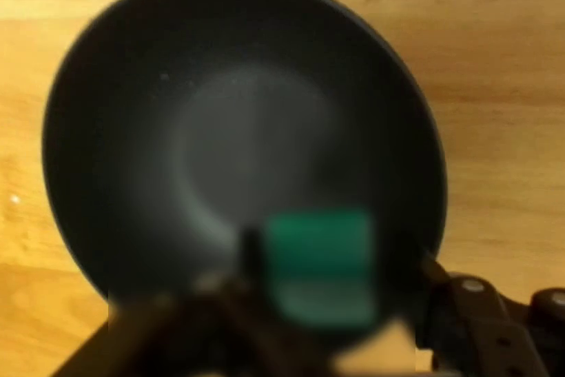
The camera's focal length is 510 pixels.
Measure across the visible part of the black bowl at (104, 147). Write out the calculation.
Actual size ≈ 16.1 cm
Opposite edges: (42, 155), (421, 95)
Size in pixels = √((421 − 42)² + (155 − 95)²) = 384 px
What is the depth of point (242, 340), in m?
0.097
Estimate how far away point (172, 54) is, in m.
0.230
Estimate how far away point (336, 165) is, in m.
0.247
